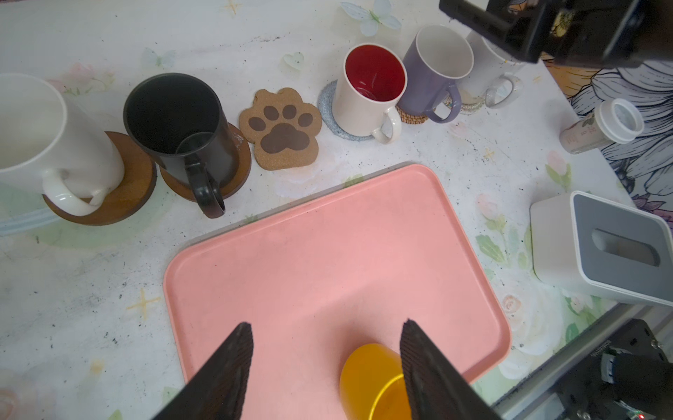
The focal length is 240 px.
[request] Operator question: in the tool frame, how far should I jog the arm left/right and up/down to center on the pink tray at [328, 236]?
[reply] Left 0.1 centimeters, down 9.0 centimeters.
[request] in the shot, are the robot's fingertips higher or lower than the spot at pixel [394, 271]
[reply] Lower.
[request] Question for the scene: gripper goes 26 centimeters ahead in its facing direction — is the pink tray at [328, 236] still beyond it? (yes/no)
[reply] No.
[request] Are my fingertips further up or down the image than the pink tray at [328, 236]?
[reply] Down.
